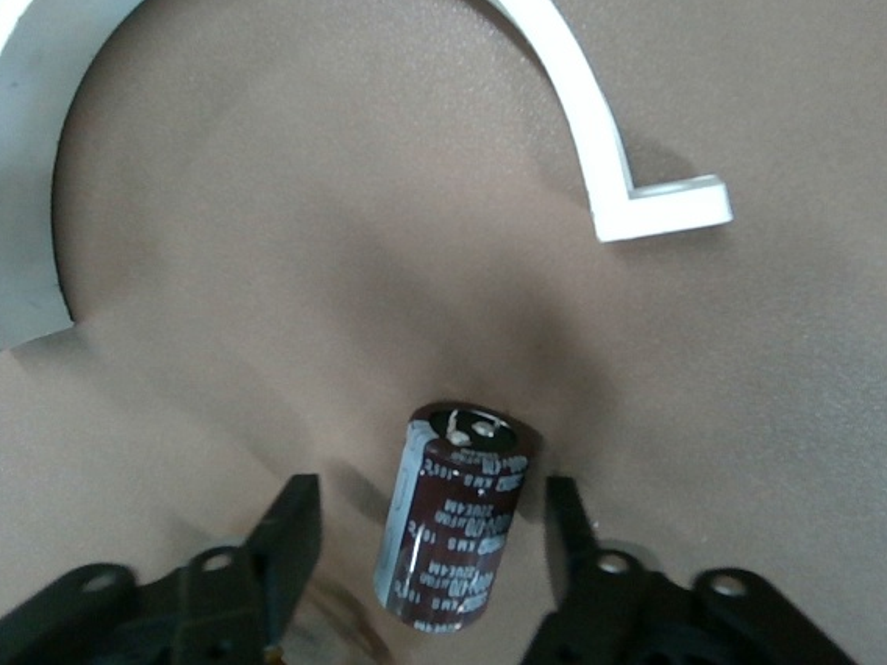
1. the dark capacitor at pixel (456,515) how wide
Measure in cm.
2.8 cm.
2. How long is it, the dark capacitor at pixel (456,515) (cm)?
5.3 cm.
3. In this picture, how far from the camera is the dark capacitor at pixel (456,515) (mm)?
134 mm.
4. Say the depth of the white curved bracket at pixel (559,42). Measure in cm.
12.0 cm.
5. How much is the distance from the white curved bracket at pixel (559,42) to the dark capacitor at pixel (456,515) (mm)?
102 mm.
